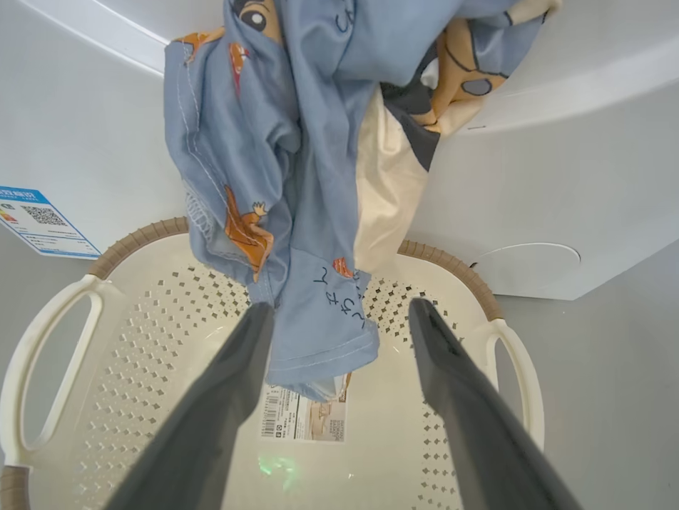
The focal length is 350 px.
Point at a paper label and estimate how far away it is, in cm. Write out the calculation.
Position in the image: (306, 418)
Edges: (264, 410), (345, 414)
Size in pixels = sqrt((345 - 264)^2 + (414 - 410)^2) = 81 px
Real size ≈ 7.7 cm
Distance = focal length * real size / size in pixels = 350 * 7.7 / 81 = 33.3 cm
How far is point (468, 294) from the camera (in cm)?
25.9
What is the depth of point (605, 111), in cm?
17.8
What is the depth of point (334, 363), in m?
0.204
